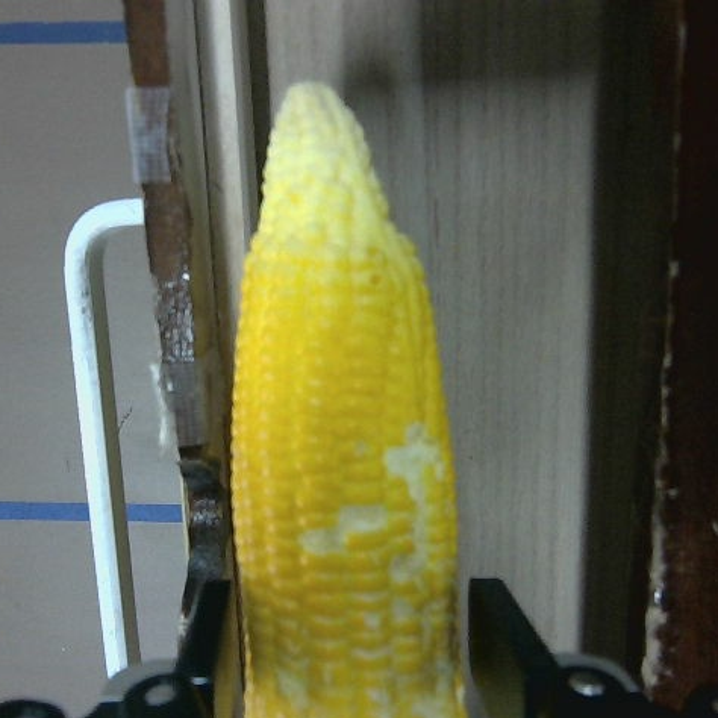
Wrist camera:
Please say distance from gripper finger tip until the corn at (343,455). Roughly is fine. ~5 cm
